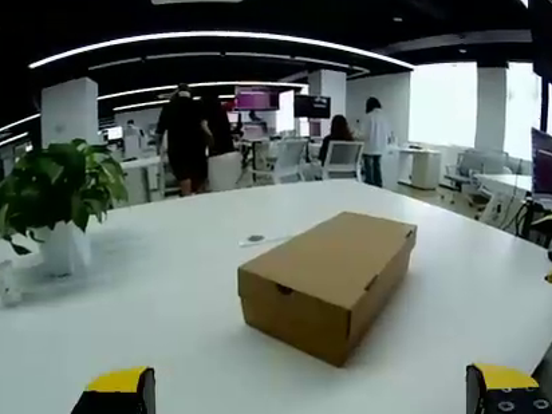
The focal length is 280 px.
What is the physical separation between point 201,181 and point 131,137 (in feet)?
9.801

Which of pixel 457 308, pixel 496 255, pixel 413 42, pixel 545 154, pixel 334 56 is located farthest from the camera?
pixel 334 56

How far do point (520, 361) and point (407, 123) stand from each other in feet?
20.401

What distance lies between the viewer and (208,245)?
0.656 m

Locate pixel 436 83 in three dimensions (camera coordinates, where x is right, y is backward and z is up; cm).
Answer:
(315.7, -478.9, 268.3)

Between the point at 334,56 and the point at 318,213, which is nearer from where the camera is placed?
the point at 318,213

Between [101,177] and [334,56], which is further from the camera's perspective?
[334,56]

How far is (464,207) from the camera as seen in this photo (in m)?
3.616

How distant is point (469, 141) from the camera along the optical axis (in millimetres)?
4281

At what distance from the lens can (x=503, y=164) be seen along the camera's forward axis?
10.519ft

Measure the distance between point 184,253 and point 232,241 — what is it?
0.394ft

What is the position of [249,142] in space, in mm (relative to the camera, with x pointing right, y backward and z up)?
(-358, -3722, 860)

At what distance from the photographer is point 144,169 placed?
3081mm

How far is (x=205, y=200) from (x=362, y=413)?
975 millimetres

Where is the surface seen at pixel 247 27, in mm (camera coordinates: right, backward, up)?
(-551, -3912, 2915)

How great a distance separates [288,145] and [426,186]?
10.120 ft

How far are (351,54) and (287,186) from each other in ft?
19.224

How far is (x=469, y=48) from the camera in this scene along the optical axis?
3.717 m

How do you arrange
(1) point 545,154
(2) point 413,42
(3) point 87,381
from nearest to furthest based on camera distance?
(3) point 87,381, (1) point 545,154, (2) point 413,42

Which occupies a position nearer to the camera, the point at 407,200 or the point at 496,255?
the point at 496,255

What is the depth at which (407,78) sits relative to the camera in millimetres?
5385

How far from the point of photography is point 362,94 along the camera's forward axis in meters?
6.677

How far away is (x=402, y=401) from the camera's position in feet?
0.728
